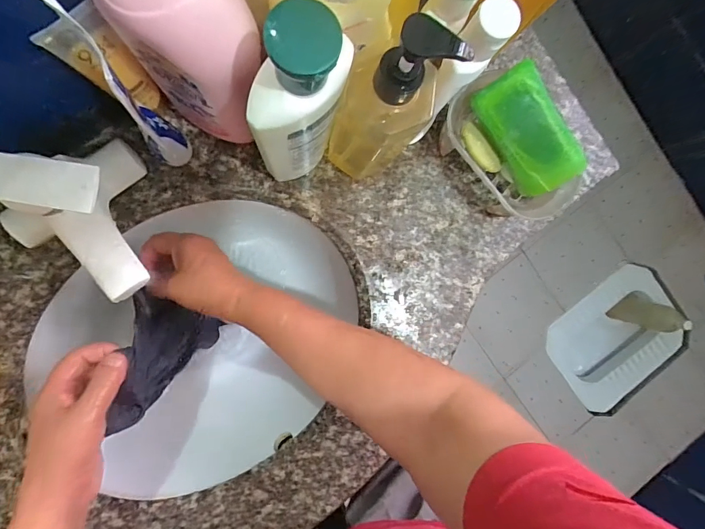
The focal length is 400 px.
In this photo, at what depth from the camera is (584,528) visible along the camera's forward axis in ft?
0.607

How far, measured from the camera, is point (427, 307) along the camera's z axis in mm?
438

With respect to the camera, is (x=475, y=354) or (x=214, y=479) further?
(x=475, y=354)

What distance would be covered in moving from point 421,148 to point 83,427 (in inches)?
15.73

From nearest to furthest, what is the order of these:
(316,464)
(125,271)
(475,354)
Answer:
(125,271)
(316,464)
(475,354)

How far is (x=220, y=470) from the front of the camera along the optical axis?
47.5 cm

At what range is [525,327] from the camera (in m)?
1.225

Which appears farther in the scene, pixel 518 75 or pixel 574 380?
pixel 574 380

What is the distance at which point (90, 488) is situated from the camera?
32.4 centimetres

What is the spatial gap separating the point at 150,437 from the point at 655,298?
1.404 meters

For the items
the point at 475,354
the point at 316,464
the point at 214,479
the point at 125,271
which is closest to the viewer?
the point at 125,271

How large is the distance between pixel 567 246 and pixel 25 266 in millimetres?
1238

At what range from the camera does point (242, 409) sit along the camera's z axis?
51.1cm

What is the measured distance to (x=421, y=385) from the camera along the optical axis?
295 mm

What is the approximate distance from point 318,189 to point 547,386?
113.2 centimetres

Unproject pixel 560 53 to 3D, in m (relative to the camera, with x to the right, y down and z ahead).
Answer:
(0.483, -0.488, 0.923)

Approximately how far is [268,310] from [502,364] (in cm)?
107.1

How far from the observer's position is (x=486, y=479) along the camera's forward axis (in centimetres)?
22.8

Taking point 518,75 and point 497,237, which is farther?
point 497,237

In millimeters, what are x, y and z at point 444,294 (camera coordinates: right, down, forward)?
(102, 34, 442)

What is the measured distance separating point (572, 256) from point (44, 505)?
125.9 cm

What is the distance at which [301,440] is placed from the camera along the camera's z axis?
0.420 m

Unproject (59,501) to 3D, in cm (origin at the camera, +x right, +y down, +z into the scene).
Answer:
(-21.3, 17.2, 28.9)
